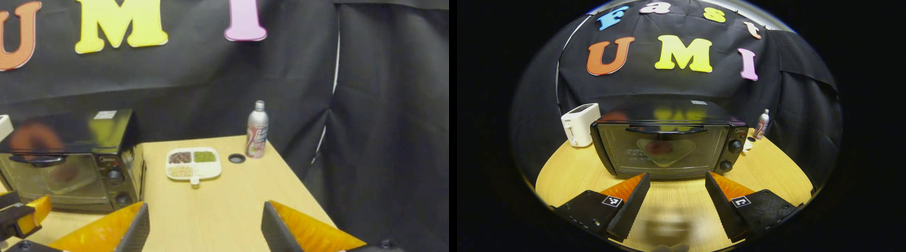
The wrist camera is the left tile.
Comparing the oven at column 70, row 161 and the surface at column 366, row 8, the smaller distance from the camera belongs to the oven at column 70, row 161.
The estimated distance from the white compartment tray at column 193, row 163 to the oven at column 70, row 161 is 35.3 centimetres.
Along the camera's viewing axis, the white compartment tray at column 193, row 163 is 63.0 centimetres out.
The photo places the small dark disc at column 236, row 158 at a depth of 67.4 centimetres.
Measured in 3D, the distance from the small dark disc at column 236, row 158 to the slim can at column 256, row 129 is 12.2 centimetres.
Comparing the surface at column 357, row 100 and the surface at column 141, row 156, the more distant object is the surface at column 357, row 100.
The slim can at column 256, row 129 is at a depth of 63.3 centimetres.
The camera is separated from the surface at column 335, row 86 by 90.9 centimetres.
